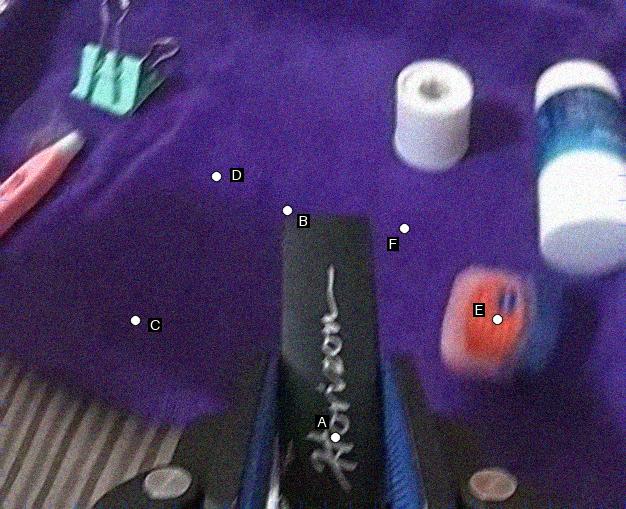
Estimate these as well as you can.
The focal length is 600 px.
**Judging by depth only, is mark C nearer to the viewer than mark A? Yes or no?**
No

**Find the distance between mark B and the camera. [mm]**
224mm

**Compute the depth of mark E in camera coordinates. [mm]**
171mm

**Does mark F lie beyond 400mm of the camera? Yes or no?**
No

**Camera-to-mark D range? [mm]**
237mm

